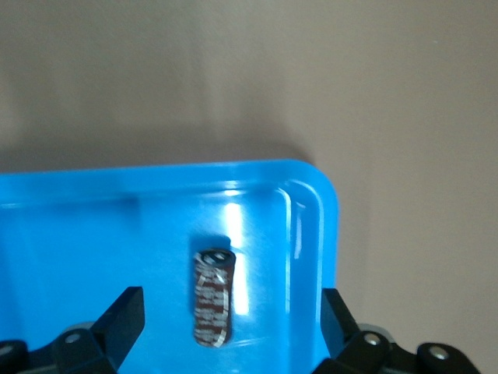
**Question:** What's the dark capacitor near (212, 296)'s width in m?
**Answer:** 0.023

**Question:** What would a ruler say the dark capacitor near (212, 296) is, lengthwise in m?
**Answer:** 0.065

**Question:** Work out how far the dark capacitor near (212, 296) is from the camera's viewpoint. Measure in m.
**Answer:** 0.195

